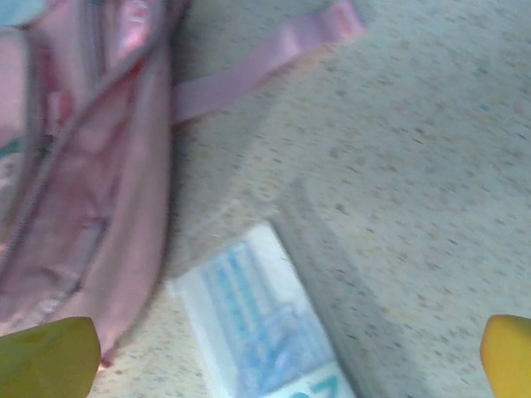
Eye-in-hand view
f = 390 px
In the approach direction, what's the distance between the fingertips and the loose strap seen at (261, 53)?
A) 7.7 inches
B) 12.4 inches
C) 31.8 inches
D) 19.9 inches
A
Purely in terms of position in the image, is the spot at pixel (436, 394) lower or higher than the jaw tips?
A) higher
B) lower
B
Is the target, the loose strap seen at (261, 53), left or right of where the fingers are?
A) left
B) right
A
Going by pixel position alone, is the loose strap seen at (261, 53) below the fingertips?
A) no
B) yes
A
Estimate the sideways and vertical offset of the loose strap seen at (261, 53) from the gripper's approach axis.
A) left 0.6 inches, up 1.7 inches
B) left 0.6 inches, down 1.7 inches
A
